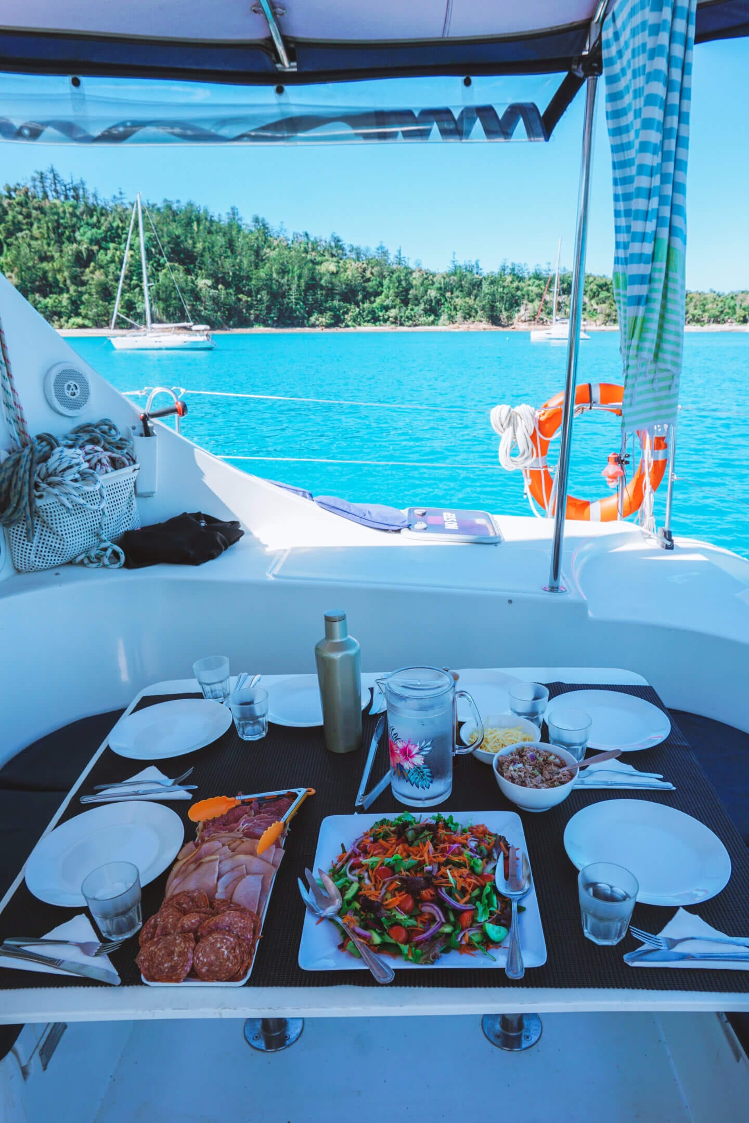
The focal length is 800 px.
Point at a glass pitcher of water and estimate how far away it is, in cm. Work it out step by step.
Position in the image: (423, 733)
Opposite edges: (422, 667), (425, 806)
Span in pixels = √((425 - 422)² + (806 - 667)²) = 139 px
Real span ≈ 21.6 cm
Depth = focal length · real span / span in pixels = 800 · 21.6 / 139 = 124.3 cm
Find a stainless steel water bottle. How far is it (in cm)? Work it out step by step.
Position in the image: (339, 685)
Opposite edges: (335, 612), (344, 752)
Span in pixels = √((344 - 335)² + (752 - 612)²) = 140 px
Real span ≈ 24.0 cm
Depth = focal length · real span / span in pixels = 800 · 24.0 / 140 = 137.1 cm
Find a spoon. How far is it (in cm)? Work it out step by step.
Position in the image: (514, 895)
Opposite edges: (512, 846), (514, 978)
Span in pixels = √((514 - 512)² + (978 - 846)²) = 132 px
Real span ≈ 17.7 cm
Depth = focal length · real span / span in pixels = 800 · 17.7 / 132 = 107.3 cm
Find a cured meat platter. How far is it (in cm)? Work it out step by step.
Position in the image: (217, 897)
Opposite edges: (172, 985), (273, 792)
Span in pixels = √((273 - 172)² + (985 - 792)²) = 218 px
Real span ≈ 28.9 cm
Depth = focal length · real span / span in pixels = 800 · 28.9 / 218 = 106.1 cm
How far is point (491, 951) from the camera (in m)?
0.99
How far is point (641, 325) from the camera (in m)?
1.85
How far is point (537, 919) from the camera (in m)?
1.02
